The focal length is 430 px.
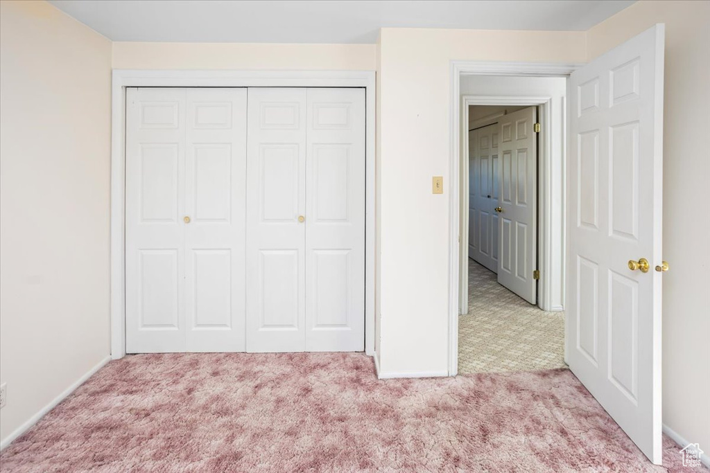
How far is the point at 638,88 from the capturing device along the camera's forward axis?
6.48 ft

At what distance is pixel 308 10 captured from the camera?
2.41 m

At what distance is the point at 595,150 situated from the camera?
7.69 feet

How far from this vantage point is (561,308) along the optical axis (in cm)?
420

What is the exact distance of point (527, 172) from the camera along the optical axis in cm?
434

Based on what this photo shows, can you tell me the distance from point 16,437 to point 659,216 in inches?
122

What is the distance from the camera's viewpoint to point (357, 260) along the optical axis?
313 cm

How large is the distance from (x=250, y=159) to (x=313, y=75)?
73 cm

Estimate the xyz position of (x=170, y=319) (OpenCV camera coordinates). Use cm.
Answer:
(-133, 60, 313)

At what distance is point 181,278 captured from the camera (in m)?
3.12

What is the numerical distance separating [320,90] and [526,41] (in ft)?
4.50

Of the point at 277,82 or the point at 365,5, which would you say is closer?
the point at 365,5

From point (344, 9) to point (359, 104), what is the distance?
2.45 feet

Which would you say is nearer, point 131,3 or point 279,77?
point 131,3

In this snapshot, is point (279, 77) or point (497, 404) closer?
point (497, 404)

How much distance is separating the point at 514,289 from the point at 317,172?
112 inches

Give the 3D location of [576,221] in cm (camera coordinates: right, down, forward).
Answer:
(133, -9, 262)

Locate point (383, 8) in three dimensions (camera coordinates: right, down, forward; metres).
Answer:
(0.15, -1.25, 2.38)

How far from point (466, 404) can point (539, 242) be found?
236 centimetres

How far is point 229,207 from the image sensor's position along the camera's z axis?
3.10m

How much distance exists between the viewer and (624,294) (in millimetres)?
2088
